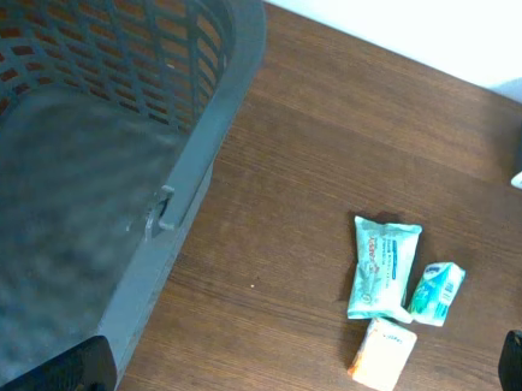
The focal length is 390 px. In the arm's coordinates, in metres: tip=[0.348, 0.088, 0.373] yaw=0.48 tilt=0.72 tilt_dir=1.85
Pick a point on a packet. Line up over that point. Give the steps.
Packet: at (387, 241)
Going straight down, the gripper lands at: (250, 324)
Gap right in the image: about 0.164 m
Gap up in the image: about 0.103 m
Image right, in the arm's axes = (cos(yaw), sin(yaw)) = (cos(0.48), sin(0.48)) = (0.887, 0.462)
Image up, in the arm's axes = (-sin(yaw), cos(yaw)) = (-0.462, 0.887)
Move = gap right * image right + gap up * image up = 0.164 * (0.887, 0.462) + 0.103 * (-0.462, 0.887) = (0.098, 0.167) m
Target = tip + move = (0.348, 0.088) + (0.098, 0.167) = (0.446, 0.255) m
Length of the move = sqrt(0.098^2 + 0.167^2) = 0.194 m
Lined up before moving (within 0.02 m)? 0.194 >= 0.02, so no
